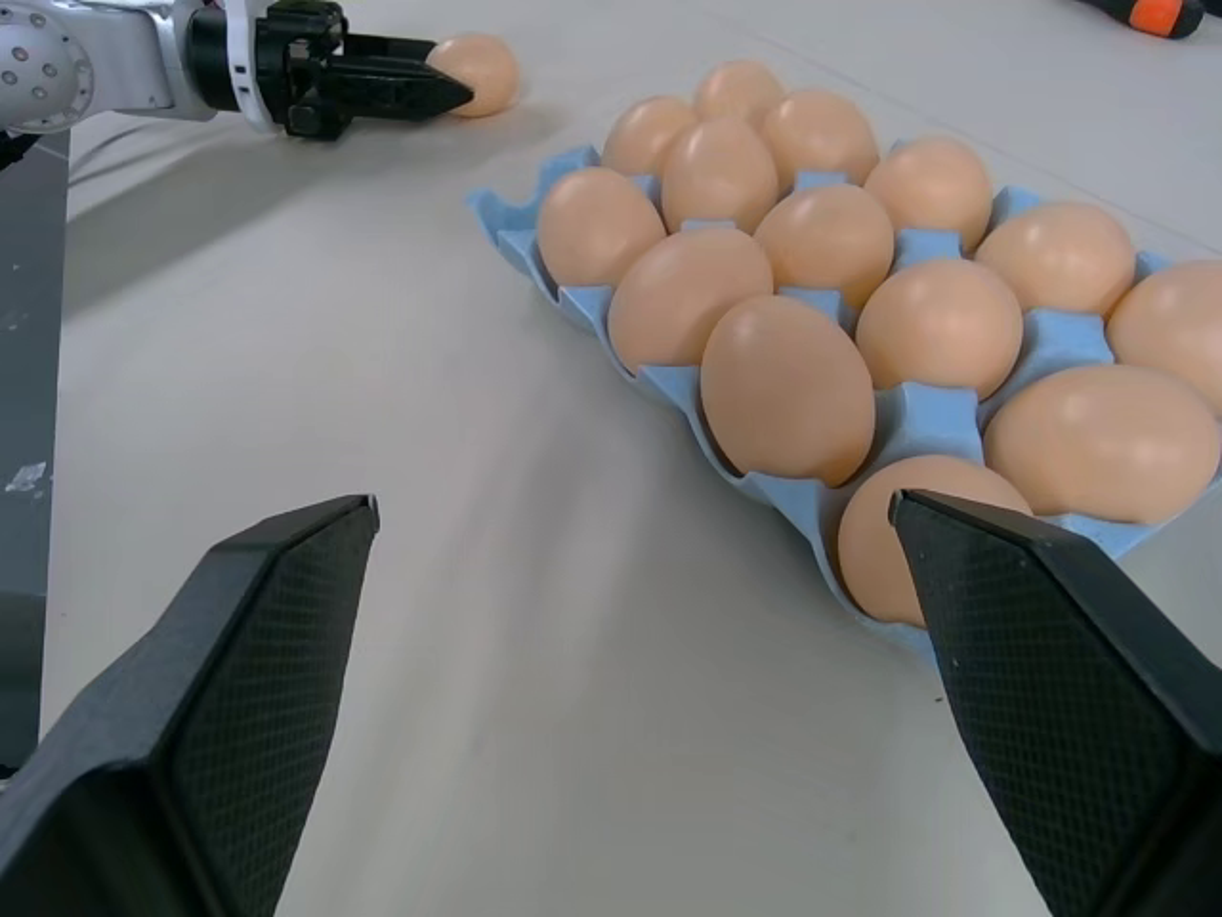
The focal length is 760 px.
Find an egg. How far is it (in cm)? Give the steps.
Location: (787, 396)
Edges: (701, 391), (871, 391)
Apparent size = 871 − 701 = 170 px
Physical size ≈ 4.1 cm
Distance from the camera = focal length × physical size ÷ apparent size = 760 × 4.1 ÷ 170 = 18.3 cm
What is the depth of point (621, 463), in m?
0.23
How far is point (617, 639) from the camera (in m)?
0.19
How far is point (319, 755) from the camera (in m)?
0.08
